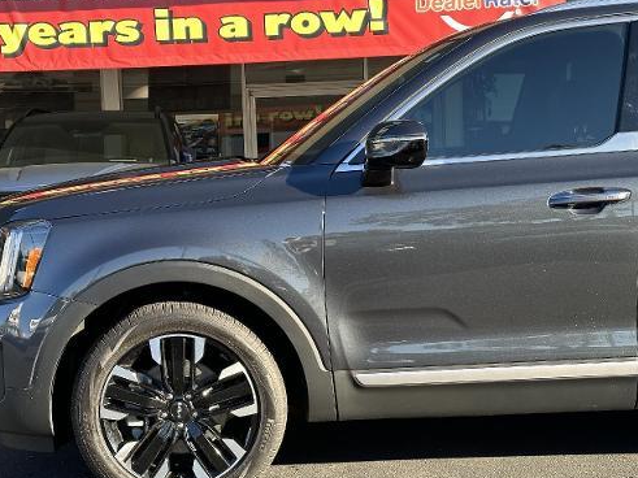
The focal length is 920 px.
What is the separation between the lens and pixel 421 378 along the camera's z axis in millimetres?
3748

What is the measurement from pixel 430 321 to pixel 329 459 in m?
1.12

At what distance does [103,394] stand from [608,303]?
2081 millimetres

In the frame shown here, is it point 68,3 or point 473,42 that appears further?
point 68,3

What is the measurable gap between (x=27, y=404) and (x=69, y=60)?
6.11 metres

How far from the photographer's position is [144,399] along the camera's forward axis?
3757mm

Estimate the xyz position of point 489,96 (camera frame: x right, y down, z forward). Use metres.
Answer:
(0.72, -0.60, 3.94)

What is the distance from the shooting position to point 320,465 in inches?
173

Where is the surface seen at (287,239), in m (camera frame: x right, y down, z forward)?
(-0.13, 0.00, 3.70)

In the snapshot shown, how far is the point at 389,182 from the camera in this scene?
3753 millimetres

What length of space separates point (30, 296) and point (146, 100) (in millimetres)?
10176

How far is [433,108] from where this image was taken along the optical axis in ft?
12.8

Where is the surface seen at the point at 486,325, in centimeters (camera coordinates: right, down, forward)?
(68, 35, 376)

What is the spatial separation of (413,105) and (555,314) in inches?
40.9

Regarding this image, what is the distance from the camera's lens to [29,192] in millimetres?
4332

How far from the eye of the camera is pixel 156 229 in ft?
12.0

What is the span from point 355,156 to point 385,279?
1.74 ft

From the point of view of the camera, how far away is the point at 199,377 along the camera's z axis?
149 inches

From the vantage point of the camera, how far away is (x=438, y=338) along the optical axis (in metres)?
3.76

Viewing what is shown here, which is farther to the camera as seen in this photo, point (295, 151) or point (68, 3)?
point (68, 3)
